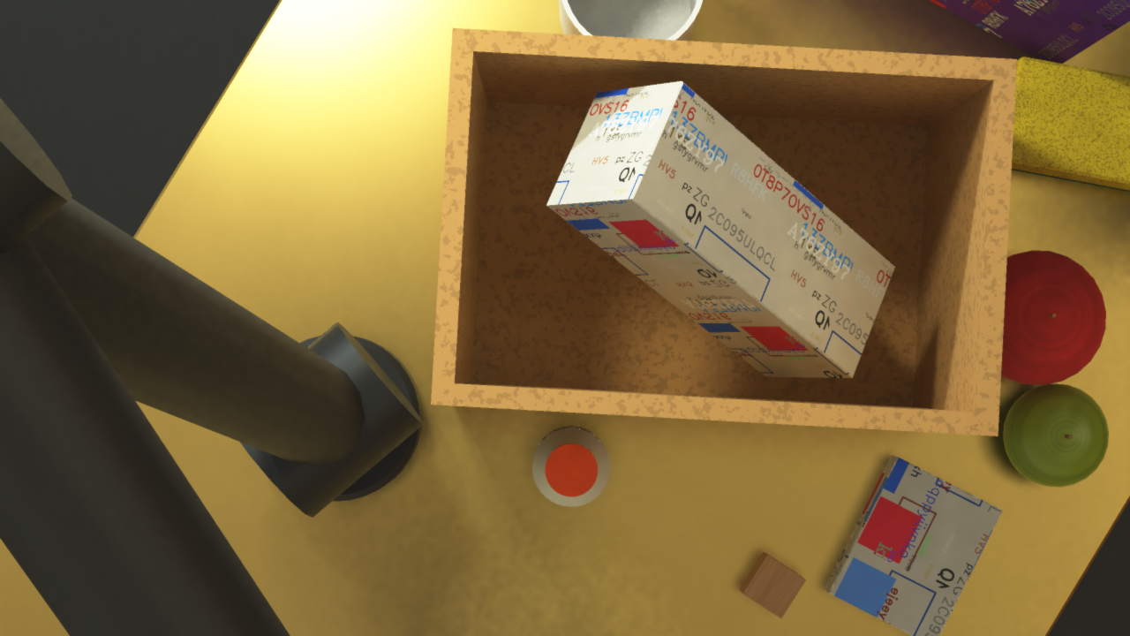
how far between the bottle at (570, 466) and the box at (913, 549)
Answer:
Looks like 0.8ft.
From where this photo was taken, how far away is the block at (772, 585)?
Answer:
Its depth is about 4.5ft.
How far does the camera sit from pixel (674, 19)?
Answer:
Estimated at 4.6ft.
